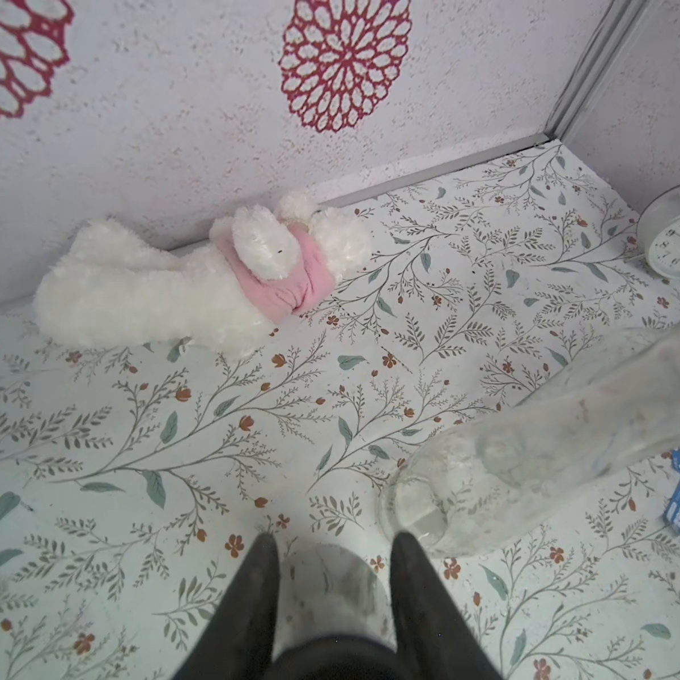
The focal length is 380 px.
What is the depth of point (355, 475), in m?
0.370
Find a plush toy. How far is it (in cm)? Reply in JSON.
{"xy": [120, 293], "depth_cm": 31.1}
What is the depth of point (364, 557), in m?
0.338
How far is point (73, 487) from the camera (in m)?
0.345
